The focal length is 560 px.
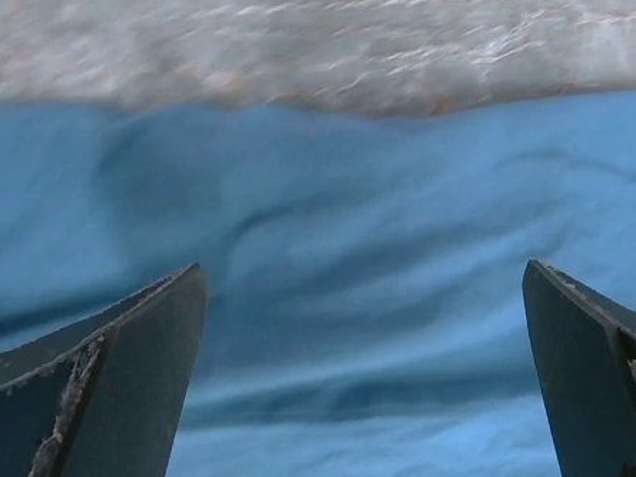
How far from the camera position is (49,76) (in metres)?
0.175

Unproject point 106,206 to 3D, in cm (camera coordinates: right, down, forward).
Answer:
(-6.8, -1.0, 18.7)

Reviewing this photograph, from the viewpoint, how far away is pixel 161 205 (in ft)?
0.623

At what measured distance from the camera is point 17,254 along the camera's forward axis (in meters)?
0.186

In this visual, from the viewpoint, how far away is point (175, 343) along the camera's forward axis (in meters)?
0.132

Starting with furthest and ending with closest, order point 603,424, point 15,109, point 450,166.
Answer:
point 450,166 > point 15,109 > point 603,424

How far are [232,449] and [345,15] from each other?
16.2 cm

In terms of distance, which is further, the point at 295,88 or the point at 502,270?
the point at 502,270

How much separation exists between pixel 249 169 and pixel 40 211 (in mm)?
66

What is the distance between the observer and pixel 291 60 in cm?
18.6

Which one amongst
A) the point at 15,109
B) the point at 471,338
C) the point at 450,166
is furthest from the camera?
the point at 471,338

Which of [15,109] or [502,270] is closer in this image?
[15,109]

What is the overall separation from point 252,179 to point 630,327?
131mm

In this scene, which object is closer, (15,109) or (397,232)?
(15,109)

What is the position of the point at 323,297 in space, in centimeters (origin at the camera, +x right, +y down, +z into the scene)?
(0.2, 2.1, 20.8)

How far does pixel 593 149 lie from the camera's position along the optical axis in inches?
8.32

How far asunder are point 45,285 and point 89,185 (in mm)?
36

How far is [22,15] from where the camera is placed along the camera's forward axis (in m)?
0.170

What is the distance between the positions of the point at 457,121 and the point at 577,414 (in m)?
0.119

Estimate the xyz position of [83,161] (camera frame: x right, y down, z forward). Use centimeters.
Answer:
(-7.4, -2.5, 18.3)

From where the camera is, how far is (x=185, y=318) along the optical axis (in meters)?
0.139

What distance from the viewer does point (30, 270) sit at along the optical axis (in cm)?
18.7

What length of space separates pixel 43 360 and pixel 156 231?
10.4cm
